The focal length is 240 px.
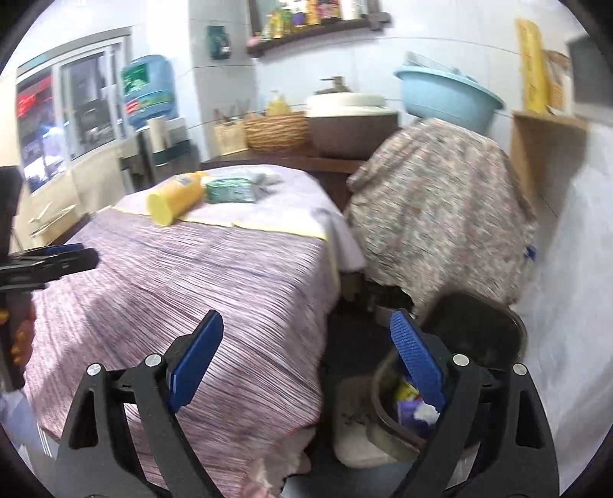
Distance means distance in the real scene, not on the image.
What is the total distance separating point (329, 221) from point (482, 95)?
537 millimetres

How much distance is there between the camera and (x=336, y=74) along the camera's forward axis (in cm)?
87.1

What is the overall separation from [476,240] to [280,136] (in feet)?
2.27

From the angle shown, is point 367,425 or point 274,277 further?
point 367,425

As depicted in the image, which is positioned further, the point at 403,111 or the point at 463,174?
the point at 403,111

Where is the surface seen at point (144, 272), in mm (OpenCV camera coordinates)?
(-228, 35, 272)

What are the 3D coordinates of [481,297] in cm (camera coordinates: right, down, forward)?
(33.4, 9.6, 35.5)

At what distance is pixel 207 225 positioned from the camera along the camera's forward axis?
0.36 metres

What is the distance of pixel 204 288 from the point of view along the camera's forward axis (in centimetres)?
23.6

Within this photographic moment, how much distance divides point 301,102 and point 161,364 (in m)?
1.25

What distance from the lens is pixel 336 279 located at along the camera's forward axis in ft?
1.06

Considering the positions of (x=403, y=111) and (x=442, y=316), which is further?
(x=403, y=111)

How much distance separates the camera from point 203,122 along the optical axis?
0.93 meters

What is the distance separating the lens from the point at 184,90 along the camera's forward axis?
867 millimetres

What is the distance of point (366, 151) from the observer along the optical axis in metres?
0.58

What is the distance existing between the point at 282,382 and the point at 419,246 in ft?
1.84

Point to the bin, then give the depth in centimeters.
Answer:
(479, 326), 36.3 centimeters

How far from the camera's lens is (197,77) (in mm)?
808
